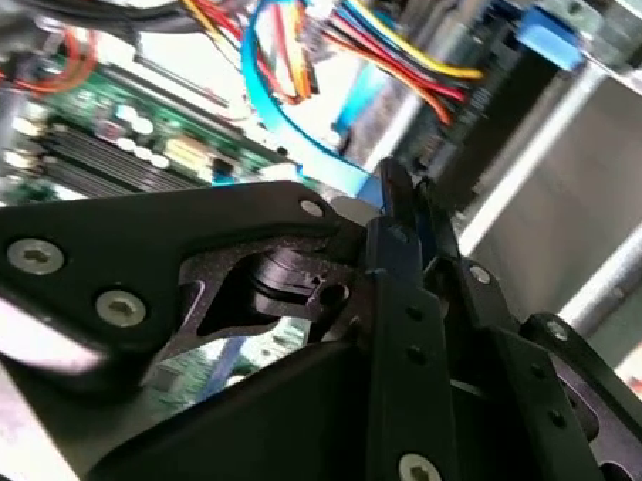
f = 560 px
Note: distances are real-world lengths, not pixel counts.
distance from the spot at (365,138) to the spot at (245,214) is roughly 11.2 centimetres
distance from the spot at (232,446) to the spot at (117,101) is roughly 27.4 centimetres
distance from the spot at (423,206) to the spot at (185,203) is roughly 7.0 centimetres
Comparing the spot at (185,203) and the spot at (117,101), the smaller distance from the camera belongs to the spot at (185,203).
The depth of the spot at (232,446) is 6.7 centimetres.
Along the camera's viewing axis, the spot at (124,219) is 8.6 centimetres out.
Seen from the camera, the spot at (245,214) lies at a depth of 10.0 centimetres.
The camera's distance to the spot at (365,138) comes out to 20.3 centimetres.
